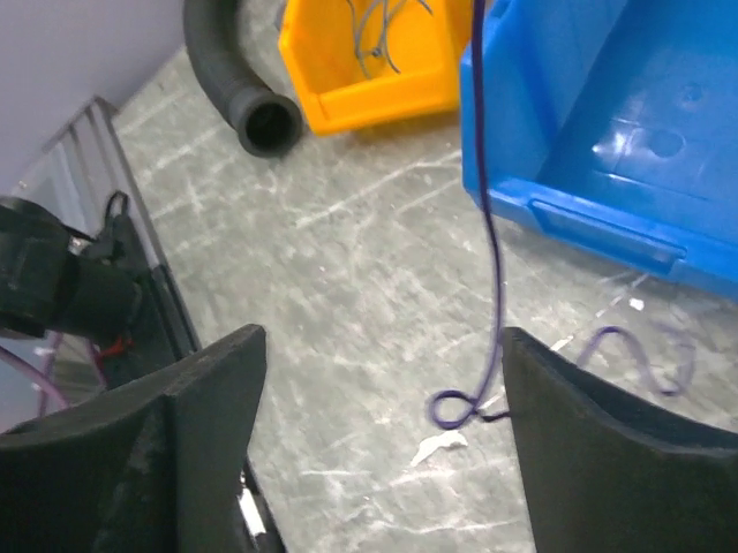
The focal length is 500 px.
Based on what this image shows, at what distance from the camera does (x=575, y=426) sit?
0.077 meters

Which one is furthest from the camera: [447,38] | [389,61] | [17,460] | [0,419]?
[0,419]

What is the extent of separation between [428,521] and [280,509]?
10.3 centimetres

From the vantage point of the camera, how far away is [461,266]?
12.41 inches

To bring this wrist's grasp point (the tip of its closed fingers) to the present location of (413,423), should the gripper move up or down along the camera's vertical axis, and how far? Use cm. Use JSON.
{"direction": "down", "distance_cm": 7.0}

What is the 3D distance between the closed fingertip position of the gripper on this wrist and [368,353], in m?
0.183

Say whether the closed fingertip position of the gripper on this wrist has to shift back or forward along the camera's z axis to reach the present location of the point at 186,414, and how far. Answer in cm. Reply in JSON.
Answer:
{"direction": "back", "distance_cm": 5.8}

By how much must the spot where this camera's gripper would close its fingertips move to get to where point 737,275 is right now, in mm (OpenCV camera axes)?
(146, -18, 43)

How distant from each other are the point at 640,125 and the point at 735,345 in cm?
13.5

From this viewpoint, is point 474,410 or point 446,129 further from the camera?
point 446,129

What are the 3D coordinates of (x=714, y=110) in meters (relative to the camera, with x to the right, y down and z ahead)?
(0.194, -0.094, 0.266)

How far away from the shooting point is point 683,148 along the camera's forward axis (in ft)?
0.880

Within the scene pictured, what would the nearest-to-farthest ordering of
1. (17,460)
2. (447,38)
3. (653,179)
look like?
(17,460), (653,179), (447,38)

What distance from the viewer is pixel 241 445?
0.396ft

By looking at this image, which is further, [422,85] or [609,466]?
[422,85]

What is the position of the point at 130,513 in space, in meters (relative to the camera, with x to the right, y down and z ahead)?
(-0.034, 0.034, 0.074)

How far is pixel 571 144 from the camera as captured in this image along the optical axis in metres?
0.301

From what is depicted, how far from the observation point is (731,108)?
0.262 metres

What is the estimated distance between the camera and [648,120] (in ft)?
0.928

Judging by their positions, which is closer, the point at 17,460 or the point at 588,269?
the point at 17,460

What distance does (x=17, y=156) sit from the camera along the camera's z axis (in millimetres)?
609

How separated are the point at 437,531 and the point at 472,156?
20.4 cm

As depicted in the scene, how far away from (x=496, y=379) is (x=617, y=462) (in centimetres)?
22.8

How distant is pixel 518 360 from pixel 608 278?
18.4cm

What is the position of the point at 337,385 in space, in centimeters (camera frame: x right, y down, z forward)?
(-2.0, 7.2, 33.3)

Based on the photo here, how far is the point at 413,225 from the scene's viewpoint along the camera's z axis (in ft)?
1.123

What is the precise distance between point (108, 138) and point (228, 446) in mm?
552
